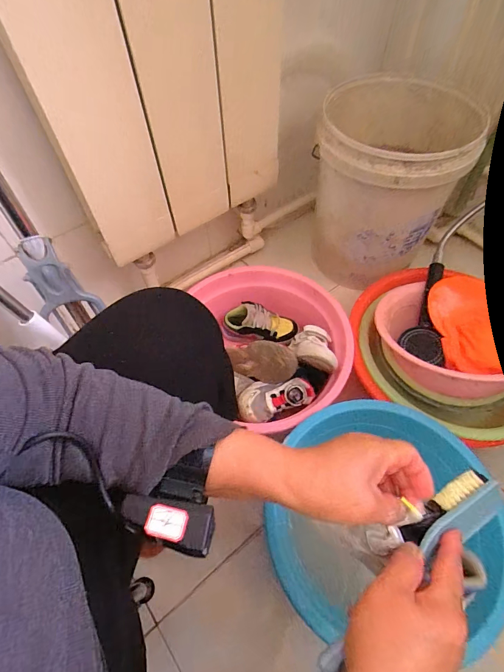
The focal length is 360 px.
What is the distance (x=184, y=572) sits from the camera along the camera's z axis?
24.02 inches

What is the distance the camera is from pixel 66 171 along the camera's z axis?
22.64 inches

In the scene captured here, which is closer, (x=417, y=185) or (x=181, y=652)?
(x=181, y=652)

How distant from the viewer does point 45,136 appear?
1.700ft

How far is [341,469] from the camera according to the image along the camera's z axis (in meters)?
0.270

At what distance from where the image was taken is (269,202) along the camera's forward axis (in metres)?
1.006

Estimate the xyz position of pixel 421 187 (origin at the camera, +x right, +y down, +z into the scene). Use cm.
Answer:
(30.4, -26.7, 64.0)

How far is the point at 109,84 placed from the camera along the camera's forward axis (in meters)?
0.464

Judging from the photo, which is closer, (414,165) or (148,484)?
(148,484)

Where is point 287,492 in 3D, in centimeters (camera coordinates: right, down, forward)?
(2.7, 11.9, 27.1)

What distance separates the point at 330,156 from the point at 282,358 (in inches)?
15.61

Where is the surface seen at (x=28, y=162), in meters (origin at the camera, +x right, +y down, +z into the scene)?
(-0.360, -0.279, 0.574)

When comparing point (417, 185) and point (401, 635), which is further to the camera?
point (417, 185)

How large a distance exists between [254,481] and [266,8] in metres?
0.604

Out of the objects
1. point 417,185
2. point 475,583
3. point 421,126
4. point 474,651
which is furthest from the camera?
point 421,126

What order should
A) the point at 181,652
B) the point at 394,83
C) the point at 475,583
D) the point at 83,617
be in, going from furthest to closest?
the point at 394,83 > the point at 181,652 > the point at 475,583 > the point at 83,617

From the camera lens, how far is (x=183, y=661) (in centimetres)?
54.5

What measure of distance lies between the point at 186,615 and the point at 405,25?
126.2 centimetres

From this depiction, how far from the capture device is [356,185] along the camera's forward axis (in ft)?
2.161

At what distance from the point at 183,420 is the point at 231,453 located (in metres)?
0.045

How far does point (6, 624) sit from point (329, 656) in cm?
19.9

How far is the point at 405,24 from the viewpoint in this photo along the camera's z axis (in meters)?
0.805

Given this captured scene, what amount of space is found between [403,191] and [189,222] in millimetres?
414
